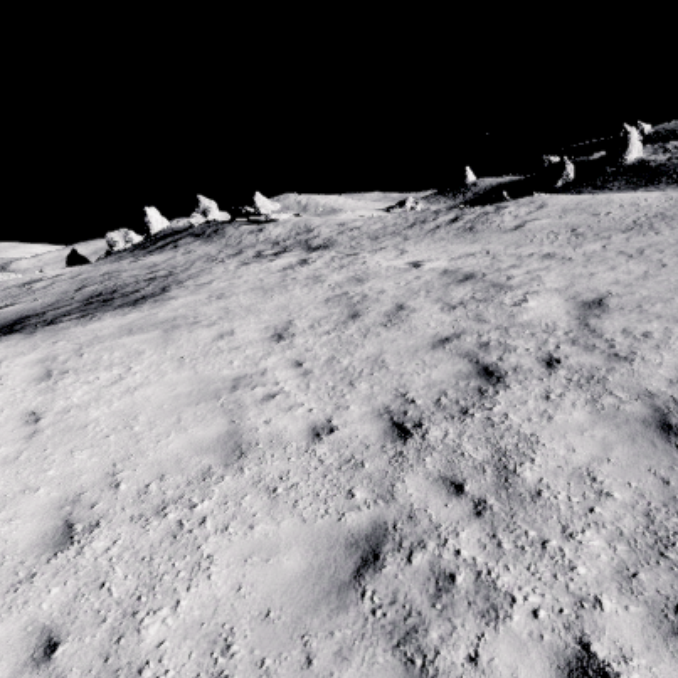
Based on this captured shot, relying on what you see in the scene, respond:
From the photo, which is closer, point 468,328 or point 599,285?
point 468,328

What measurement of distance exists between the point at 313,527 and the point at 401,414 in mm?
2567

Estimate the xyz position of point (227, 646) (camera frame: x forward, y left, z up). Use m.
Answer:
(4.03, 0.89, -2.47)

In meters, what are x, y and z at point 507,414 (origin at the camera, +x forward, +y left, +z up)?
(7.19, -2.22, -1.04)

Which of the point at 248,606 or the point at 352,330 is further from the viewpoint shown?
the point at 352,330

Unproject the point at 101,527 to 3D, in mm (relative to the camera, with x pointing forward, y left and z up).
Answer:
(5331, 2484, -1977)

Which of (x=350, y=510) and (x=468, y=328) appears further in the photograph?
(x=468, y=328)

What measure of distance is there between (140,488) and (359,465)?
2.55 meters

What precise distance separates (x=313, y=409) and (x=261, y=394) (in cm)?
93

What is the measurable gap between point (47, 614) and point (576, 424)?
6.17 m

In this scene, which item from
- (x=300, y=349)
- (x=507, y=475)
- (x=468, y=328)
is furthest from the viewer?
(x=468, y=328)

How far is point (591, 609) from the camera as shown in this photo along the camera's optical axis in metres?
4.17

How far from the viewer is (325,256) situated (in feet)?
75.3

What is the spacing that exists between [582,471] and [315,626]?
3.45m

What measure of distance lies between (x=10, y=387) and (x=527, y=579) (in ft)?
25.8

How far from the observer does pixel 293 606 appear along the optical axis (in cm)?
436

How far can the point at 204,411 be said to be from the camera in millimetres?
7576

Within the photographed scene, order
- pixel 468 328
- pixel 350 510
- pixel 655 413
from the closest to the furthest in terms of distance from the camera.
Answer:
1. pixel 350 510
2. pixel 655 413
3. pixel 468 328

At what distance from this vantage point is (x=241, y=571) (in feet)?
15.5

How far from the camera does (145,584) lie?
4599 millimetres

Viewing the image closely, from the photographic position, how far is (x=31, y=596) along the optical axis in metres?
4.49

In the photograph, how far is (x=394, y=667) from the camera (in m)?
3.78

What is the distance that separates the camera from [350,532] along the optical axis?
5.17 meters
